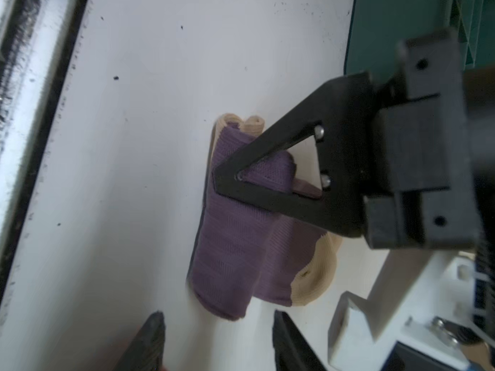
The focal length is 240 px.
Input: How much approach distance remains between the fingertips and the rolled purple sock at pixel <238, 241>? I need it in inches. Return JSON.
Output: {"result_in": 2.1}
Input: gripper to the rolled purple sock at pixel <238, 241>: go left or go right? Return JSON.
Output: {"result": "right"}
